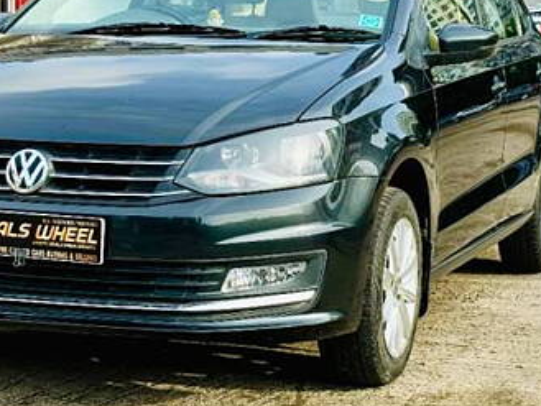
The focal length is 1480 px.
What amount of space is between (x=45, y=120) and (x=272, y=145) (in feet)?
2.29

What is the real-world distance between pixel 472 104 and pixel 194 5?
115cm

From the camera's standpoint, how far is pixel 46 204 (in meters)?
4.32

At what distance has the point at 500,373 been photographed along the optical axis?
5.19 metres

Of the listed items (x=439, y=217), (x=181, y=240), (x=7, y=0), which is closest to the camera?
(x=181, y=240)

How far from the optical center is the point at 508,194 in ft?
21.1

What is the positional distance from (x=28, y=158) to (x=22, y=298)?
418mm

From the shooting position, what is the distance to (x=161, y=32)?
17.7ft

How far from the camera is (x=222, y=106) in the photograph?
14.7ft

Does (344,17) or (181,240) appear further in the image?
(344,17)

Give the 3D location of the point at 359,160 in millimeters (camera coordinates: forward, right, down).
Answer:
(4541, 272, -131)

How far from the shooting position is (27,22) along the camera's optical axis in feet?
19.1

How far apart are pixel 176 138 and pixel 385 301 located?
937 mm

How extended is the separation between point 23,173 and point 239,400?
1029 mm

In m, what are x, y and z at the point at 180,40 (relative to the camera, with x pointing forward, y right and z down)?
(5.22, -0.32, -0.58)

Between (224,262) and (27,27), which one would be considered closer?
(224,262)

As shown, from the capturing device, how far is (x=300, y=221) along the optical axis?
4.36 m

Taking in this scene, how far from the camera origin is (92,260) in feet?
14.1

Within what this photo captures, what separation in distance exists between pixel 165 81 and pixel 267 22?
2.70ft

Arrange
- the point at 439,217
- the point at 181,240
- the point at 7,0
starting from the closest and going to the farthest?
the point at 181,240
the point at 439,217
the point at 7,0

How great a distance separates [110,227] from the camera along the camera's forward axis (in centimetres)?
427

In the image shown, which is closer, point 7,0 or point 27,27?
point 27,27

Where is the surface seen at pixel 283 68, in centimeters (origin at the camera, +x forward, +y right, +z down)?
(477, 4, -44)
